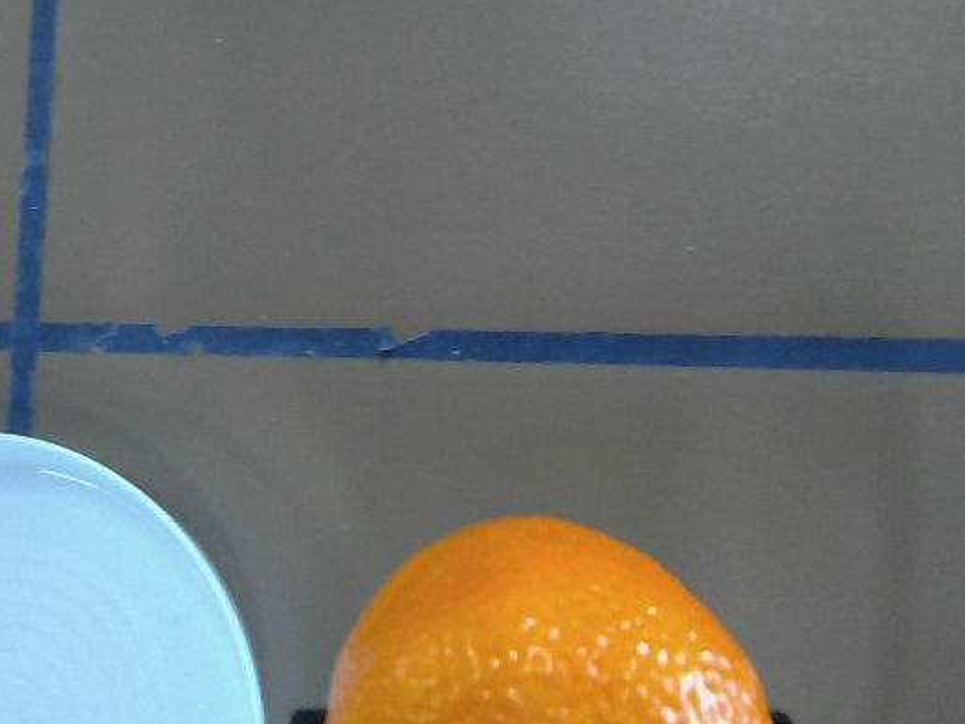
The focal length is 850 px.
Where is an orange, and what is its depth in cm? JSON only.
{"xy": [525, 620], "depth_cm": 13.8}
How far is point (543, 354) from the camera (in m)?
0.26
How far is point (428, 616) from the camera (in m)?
0.14
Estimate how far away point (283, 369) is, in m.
0.27
